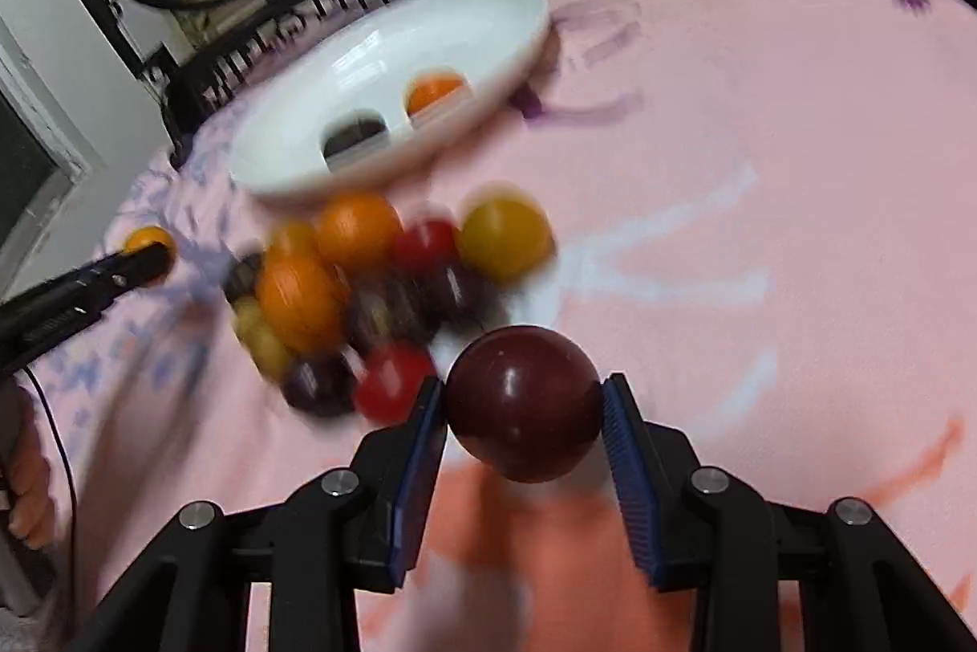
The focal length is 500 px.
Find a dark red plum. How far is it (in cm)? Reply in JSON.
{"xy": [525, 402], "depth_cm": 10.5}
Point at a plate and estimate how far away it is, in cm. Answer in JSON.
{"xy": [453, 29], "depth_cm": 37.8}
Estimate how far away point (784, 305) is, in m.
0.154
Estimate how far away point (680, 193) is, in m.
0.202
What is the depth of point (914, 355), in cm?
12.4
